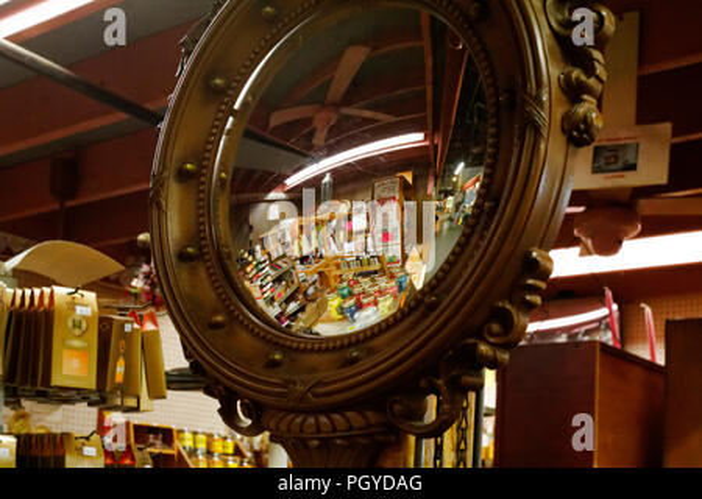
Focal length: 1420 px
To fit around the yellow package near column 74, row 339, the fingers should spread 0.09 m.
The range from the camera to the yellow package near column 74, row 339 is 2.80 m.
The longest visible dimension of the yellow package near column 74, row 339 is 0.19 m.
